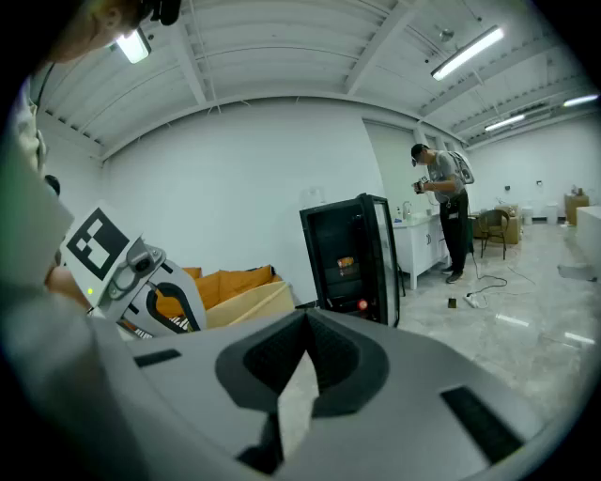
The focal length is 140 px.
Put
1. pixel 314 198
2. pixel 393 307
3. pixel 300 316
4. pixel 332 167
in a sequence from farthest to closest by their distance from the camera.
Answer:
pixel 332 167
pixel 314 198
pixel 393 307
pixel 300 316

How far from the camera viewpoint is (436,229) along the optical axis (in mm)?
1410

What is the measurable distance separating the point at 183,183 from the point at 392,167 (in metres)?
3.06

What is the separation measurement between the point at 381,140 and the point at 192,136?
2.93m

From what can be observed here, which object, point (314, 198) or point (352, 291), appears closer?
point (352, 291)

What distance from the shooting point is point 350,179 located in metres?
1.67

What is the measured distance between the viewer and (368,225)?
2.346 feet

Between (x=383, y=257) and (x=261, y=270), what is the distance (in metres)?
1.07

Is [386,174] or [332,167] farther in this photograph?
[386,174]

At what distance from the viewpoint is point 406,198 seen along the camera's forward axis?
2072mm

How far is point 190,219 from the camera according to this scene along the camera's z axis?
4.234 ft

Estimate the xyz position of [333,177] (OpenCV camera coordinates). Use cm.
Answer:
(36.7, -75.4, 162.0)

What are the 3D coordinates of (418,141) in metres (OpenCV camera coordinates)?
(2.548, -2.177, 2.259)

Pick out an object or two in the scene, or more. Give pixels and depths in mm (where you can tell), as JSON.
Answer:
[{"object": "person", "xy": [445, 207]}, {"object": "fridge", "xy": [347, 258], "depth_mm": 1020}]

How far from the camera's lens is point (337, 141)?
1.66 m

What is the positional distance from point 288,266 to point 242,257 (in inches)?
19.49

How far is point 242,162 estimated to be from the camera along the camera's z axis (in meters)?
1.41

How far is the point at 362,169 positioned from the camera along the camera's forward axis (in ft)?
5.65
